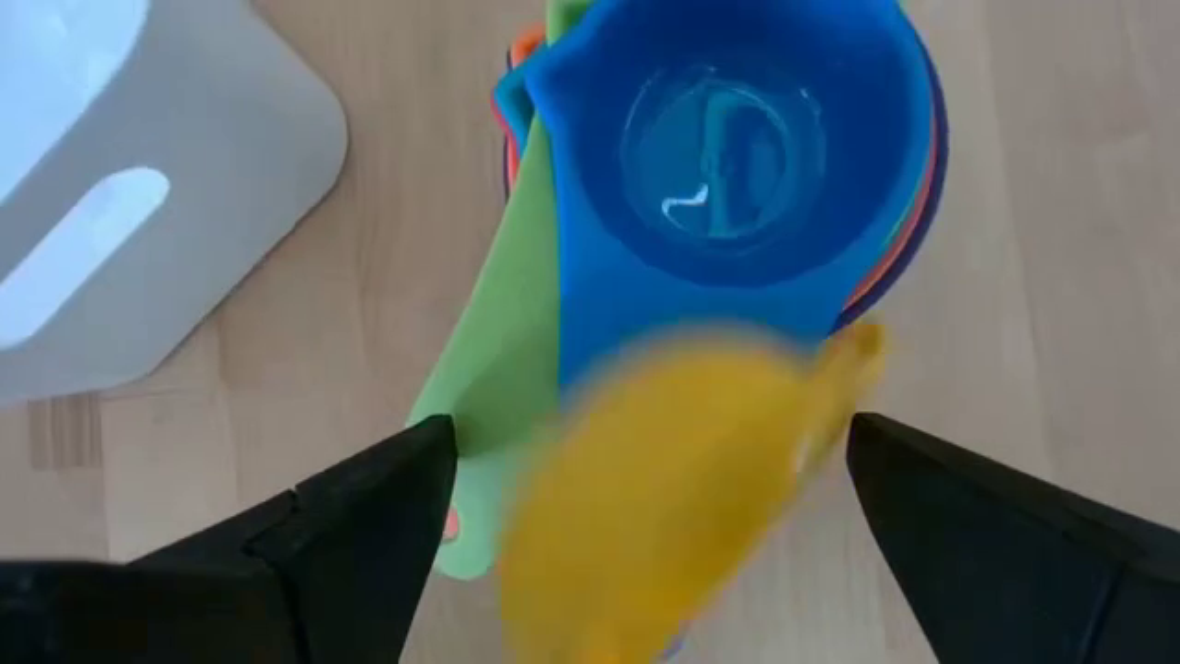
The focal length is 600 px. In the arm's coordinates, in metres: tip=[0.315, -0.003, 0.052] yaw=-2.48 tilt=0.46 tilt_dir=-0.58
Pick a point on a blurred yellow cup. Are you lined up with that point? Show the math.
Blurred yellow cup: pixel (664, 487)
Spot straight below the gripper: (650, 438)
Error right in the image ≈ 0.004 m
Error up in the image ≈ -0.005 m
Image right, in the arm's axes = (cos(yaw), sin(yaw)) = (cos(-2.48), sin(-2.48)) = (-0.789, -0.614)
Image up, in the arm's axes = (-sin(yaw), cos(yaw)) = (0.614, -0.789)
Move = error right × image right + error up × image up = 0.004 × (-0.789, -0.614) + (-0.005) × (0.614, -0.789) = (-0.006, 0.001) m
Target = tip + move = (0.315, -0.003) + (-0.006, 0.001) = (0.309, -0.002) m
Distance to move = √((-0.006)² + 0.001²) = 0.006 m
Lined up (within 0.02 m)? 0.006 < 0.02, so yes
